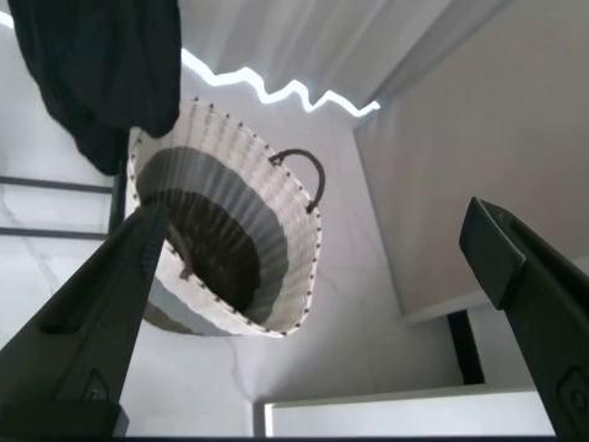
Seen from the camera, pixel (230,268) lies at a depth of 1.157 meters.
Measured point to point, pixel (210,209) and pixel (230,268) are 0.184 meters apart.
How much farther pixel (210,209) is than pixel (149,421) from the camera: 0.171 meters.
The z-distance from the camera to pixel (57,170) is 1.110 meters.
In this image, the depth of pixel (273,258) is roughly 1.024 meters.
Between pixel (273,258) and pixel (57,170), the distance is 0.668 meters.
